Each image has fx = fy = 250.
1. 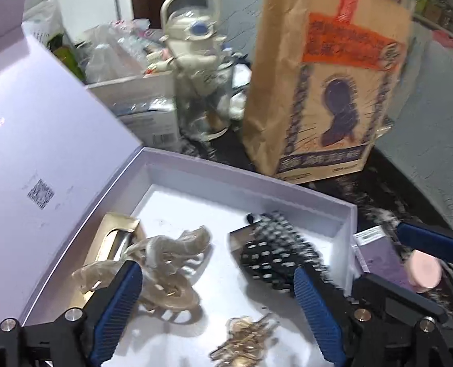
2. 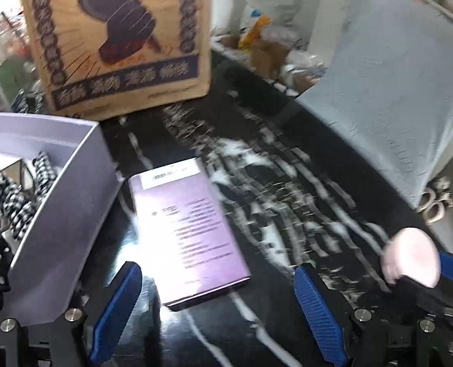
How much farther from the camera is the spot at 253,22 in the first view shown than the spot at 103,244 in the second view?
43.5cm
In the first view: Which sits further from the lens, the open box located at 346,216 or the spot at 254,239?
the open box located at 346,216
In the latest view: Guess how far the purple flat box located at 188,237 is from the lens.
13.8cm
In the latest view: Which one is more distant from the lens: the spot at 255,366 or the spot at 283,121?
the spot at 283,121
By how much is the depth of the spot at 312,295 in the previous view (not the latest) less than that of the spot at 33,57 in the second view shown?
4.1cm
